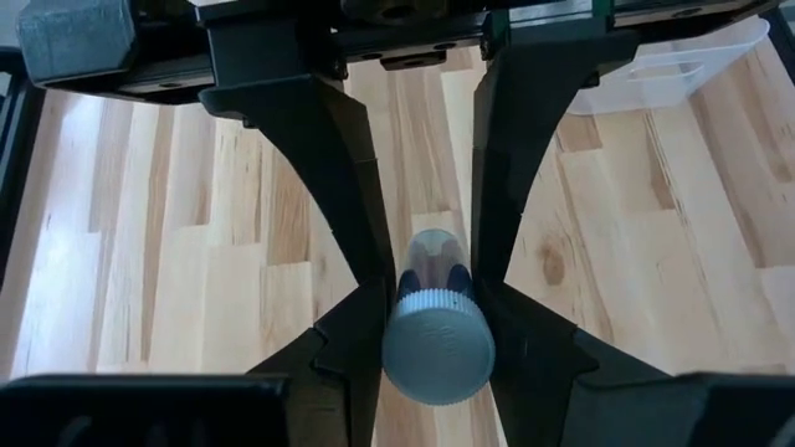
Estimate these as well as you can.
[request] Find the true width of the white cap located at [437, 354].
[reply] Approx. 24mm.
